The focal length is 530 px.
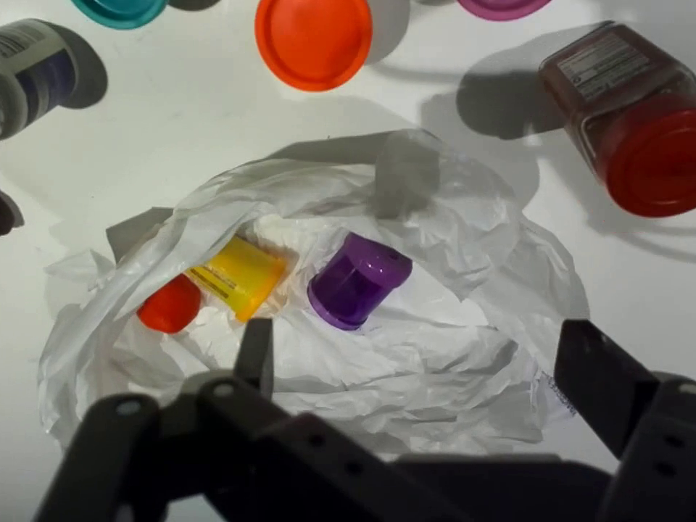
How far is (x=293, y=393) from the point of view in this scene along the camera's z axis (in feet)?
1.365

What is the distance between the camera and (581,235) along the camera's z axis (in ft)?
1.135

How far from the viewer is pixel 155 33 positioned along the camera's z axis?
0.285 metres

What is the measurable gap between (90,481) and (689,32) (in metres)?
0.315

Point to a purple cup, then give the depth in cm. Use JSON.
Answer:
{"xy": [361, 282], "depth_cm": 33.0}

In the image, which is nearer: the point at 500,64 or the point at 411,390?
the point at 500,64

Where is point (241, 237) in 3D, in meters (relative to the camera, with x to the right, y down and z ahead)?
(-0.072, -0.016, 0.352)

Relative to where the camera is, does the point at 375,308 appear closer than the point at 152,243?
No

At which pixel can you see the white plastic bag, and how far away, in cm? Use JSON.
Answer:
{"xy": [496, 239], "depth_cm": 26.5}

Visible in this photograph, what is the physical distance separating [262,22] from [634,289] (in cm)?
29.6

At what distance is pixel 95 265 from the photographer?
294mm

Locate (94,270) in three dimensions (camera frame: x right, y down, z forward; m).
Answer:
(-0.146, 0.006, 0.297)

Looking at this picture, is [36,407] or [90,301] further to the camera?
[36,407]

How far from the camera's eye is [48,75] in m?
0.270

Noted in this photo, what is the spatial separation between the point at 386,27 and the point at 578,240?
0.594 feet

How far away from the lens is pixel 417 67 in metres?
0.287

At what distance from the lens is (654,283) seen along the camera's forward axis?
0.365 m

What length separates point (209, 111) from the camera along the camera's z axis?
0.309 metres

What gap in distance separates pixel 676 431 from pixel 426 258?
17.0 cm

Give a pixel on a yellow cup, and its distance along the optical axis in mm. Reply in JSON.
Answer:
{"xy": [239, 275], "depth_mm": 330}
